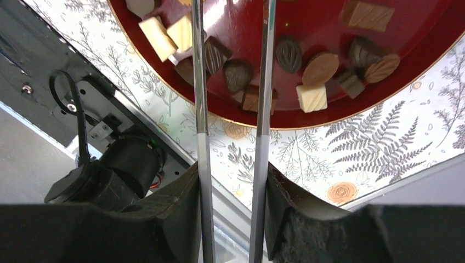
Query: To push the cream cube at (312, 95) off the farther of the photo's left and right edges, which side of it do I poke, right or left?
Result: Right
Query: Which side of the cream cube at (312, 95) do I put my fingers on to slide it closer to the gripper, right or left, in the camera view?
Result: Right
